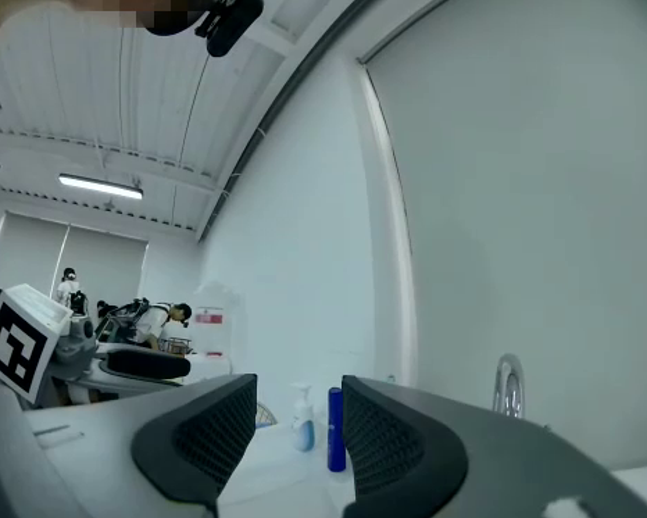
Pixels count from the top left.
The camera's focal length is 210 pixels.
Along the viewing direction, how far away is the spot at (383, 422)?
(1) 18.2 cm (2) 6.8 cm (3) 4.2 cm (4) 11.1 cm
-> (2) 6.8 cm
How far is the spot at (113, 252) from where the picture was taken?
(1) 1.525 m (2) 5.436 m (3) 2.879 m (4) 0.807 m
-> (3) 2.879 m
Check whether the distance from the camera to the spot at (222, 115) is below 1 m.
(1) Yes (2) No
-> (2) No
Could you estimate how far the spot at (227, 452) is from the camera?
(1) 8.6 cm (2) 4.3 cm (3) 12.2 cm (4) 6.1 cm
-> (4) 6.1 cm
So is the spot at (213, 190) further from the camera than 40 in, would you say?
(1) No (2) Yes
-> (2) Yes
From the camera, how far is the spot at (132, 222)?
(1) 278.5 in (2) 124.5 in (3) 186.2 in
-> (2) 124.5 in
